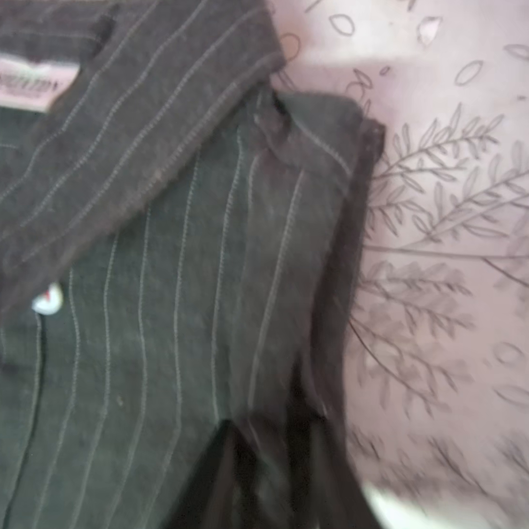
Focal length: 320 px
(1) Side offset from my fingertips to the collar label?
(A) left 8.9 centimetres
(B) right 8.9 centimetres
Solution: A
(2) Up or down from the gripper's aim in the wrist cam: how far to the collar label?
(A) down 8.7 centimetres
(B) up 8.7 centimetres
Solution: B
(3) How far ahead of the fingertips, along the approach axis, is the collar label?
(A) 2.5 centimetres
(B) 4.0 centimetres
(C) 6.4 centimetres
Solution: C
